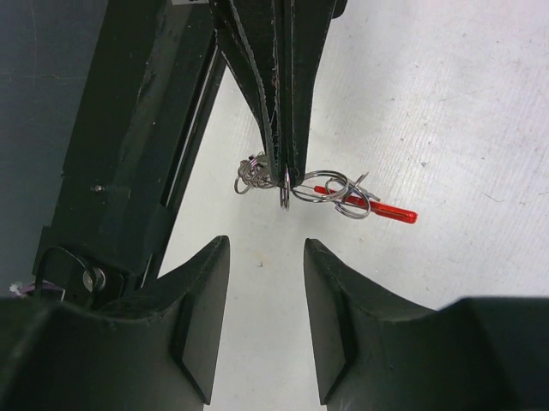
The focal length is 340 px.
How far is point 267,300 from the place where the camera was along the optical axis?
35.9cm

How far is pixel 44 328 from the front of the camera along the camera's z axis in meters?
0.033

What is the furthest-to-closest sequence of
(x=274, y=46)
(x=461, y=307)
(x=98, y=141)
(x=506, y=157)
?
(x=98, y=141) > (x=506, y=157) > (x=274, y=46) > (x=461, y=307)

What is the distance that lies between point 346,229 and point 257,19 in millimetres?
261

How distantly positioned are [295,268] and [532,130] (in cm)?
25.4

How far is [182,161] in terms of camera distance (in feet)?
1.232

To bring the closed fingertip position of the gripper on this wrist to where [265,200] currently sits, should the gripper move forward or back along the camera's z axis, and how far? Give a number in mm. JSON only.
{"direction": "forward", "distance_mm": 205}

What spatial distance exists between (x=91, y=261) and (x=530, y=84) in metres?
0.486

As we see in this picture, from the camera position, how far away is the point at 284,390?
0.359 metres

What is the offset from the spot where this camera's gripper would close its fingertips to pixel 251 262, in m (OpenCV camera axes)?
(-0.019, 0.043, 0.211)

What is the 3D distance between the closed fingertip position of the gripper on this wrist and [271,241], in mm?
207

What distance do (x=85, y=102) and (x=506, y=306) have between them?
0.451m

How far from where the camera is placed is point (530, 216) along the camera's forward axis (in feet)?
1.001

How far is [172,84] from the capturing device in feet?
1.213

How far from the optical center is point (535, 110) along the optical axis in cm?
30.0

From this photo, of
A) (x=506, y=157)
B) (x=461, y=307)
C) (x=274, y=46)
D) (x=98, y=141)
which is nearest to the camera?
(x=461, y=307)

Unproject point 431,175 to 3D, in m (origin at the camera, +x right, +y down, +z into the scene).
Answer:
(0.152, -0.027, 0.320)

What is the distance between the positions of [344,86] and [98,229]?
31.8 cm

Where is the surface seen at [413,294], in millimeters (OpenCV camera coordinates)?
(137, 89, 328)

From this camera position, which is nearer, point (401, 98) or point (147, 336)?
point (147, 336)

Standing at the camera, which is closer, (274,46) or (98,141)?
(274,46)

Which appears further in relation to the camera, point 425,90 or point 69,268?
point 69,268

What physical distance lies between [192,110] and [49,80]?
0.187 metres

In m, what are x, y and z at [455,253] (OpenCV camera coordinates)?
(0.174, 0.046, 0.319)

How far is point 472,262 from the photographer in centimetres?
31.7

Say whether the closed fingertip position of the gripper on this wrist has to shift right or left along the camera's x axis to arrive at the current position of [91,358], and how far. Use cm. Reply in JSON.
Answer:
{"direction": "left", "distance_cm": 2.0}

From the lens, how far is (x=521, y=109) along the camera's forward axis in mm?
303
